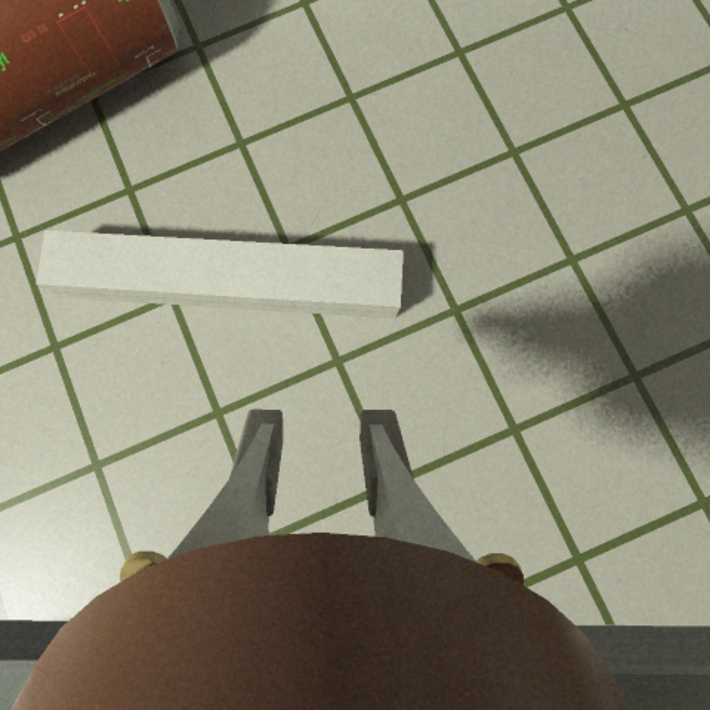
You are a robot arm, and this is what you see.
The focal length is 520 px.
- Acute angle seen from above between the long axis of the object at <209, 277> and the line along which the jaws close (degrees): 4
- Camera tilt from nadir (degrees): 9
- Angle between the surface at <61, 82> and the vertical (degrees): 3
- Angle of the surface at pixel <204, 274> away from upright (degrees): 90
